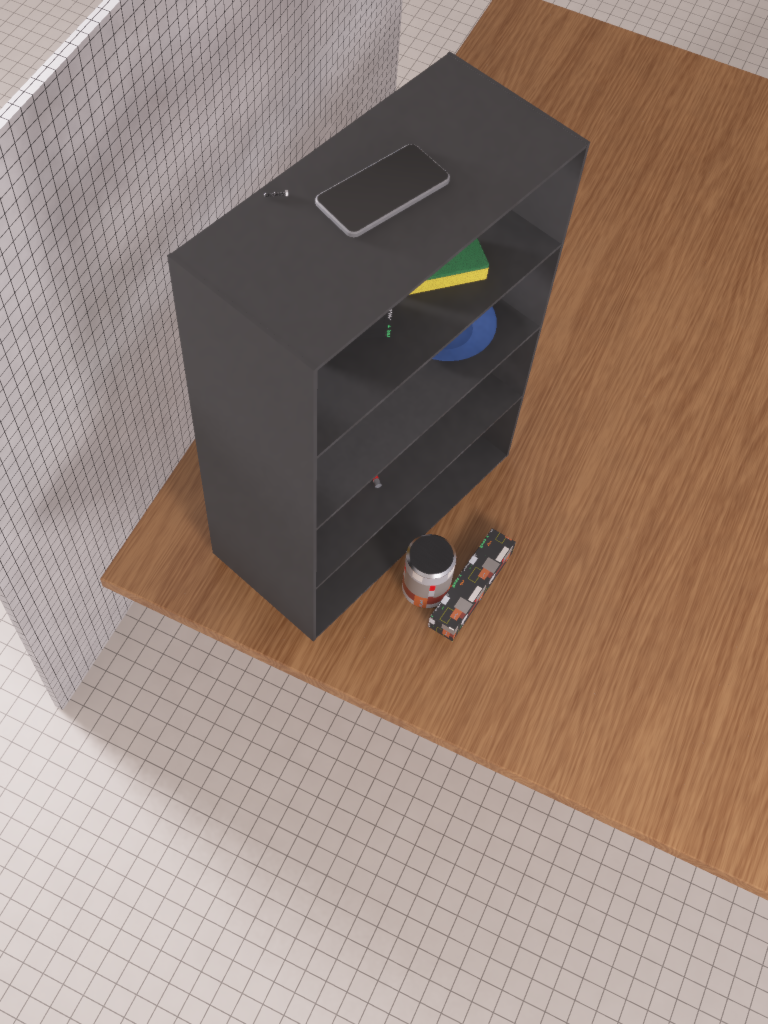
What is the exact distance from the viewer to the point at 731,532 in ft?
6.395

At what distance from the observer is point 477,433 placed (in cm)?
181.0

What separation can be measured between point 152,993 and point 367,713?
27.92 inches

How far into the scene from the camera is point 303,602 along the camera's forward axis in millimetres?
1728

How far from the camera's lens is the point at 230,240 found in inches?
51.50

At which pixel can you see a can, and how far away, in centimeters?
(428, 570), 176.2 centimeters

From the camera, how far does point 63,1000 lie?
2.310 meters

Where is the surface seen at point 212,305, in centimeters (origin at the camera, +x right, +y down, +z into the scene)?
(-18.5, -22.2, 129.4)

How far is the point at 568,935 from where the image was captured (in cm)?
241.8

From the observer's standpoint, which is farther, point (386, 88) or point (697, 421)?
point (386, 88)

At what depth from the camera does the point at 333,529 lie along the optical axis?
67.52 inches

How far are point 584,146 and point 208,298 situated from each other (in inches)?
18.98

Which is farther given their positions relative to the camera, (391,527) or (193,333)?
(391,527)

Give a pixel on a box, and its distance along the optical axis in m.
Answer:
(471, 584), 1.834 m

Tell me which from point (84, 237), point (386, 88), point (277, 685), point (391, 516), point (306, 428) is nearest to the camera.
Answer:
point (306, 428)

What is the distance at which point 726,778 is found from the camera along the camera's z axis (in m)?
1.742

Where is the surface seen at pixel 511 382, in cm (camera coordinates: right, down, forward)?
(19.6, -19.9, 184.5)

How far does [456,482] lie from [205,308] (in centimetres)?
74.4

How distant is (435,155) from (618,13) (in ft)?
9.246
